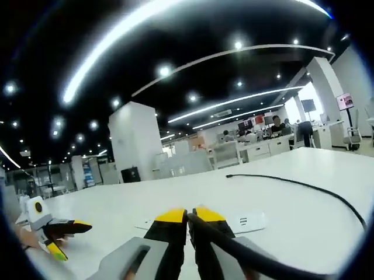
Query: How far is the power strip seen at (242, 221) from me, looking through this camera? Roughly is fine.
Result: Roughly 19cm.
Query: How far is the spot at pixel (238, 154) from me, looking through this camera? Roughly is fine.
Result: Roughly 192cm.
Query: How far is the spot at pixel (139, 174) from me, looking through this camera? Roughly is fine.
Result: Roughly 256cm.
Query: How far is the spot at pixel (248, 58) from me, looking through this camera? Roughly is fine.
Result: Roughly 237cm.
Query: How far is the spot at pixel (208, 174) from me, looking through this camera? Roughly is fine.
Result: Roughly 75cm.
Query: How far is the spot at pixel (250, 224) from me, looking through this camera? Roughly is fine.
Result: Roughly 17cm.
